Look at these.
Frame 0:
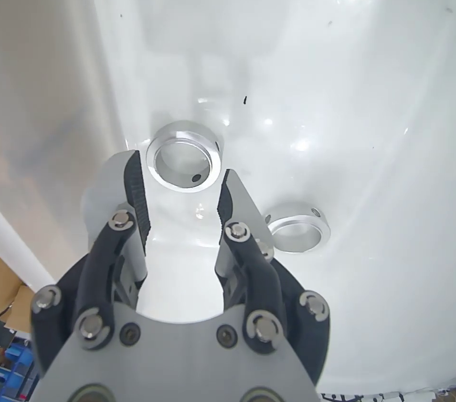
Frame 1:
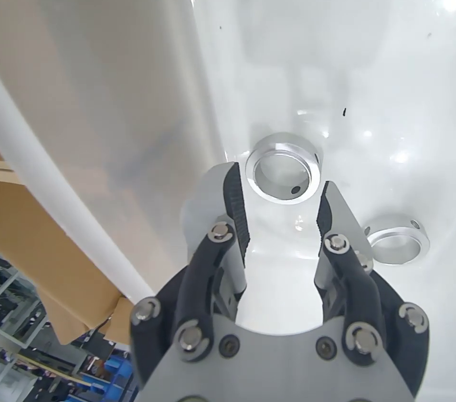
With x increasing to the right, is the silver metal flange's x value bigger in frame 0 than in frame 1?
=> no
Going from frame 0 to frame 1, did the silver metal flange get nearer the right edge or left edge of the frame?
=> right edge
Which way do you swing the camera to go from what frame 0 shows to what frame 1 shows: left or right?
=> left
